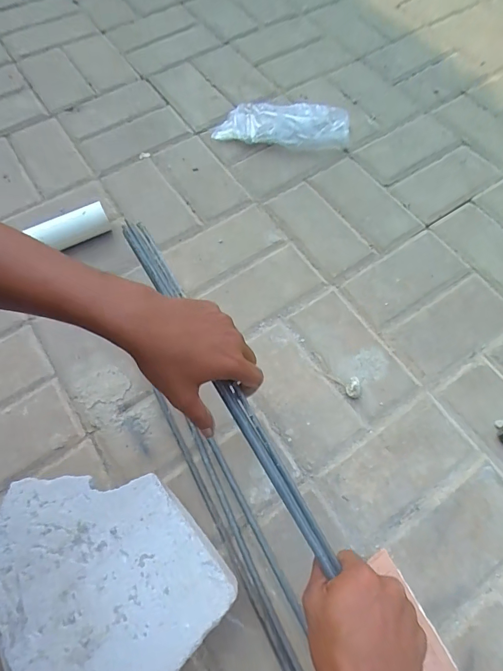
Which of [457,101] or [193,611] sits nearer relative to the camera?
[193,611]

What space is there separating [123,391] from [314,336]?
298 mm

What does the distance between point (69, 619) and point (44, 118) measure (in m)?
0.896

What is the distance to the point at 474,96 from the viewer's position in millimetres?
857

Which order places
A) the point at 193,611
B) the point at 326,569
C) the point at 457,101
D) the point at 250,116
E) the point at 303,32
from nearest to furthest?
the point at 326,569, the point at 193,611, the point at 250,116, the point at 457,101, the point at 303,32

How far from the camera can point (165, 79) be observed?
2.930ft

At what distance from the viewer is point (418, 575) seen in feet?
1.504

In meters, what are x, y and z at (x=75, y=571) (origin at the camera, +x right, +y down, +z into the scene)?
(-0.182, 0.243, 0.394)

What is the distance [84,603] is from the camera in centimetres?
38.2

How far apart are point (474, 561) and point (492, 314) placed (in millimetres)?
362

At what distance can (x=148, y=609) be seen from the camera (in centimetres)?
37.8

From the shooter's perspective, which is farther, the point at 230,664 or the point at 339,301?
the point at 339,301

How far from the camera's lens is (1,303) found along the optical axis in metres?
0.298

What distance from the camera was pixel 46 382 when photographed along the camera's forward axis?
21.89 inches

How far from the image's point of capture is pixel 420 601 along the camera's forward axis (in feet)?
1.466

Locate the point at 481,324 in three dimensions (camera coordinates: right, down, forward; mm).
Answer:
(367, -18, 610)

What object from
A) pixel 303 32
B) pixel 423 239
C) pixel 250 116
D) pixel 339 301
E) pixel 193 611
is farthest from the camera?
pixel 303 32

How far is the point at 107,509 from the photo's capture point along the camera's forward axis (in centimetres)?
42.0

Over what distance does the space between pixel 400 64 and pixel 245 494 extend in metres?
1.007

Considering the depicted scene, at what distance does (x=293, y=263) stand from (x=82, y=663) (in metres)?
0.566

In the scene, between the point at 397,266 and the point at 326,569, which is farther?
the point at 397,266

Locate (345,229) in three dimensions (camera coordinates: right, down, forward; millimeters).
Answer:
(167, -190, 683)

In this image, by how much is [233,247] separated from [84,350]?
291 millimetres
